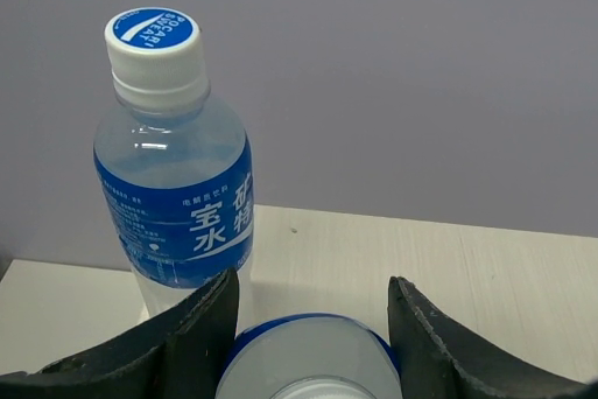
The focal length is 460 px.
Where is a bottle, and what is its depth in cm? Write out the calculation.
Location: (174, 163)
Edges: (96, 163), (251, 163)
Span in the image = 251 - 96 = 155 px
Physical span ≈ 5.8 cm
Depth = focal length × physical span / span in the image = 460 × 5.8 / 155 = 17.2 cm
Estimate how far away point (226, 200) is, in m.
0.182
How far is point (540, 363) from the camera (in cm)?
32.5
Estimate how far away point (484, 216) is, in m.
0.550
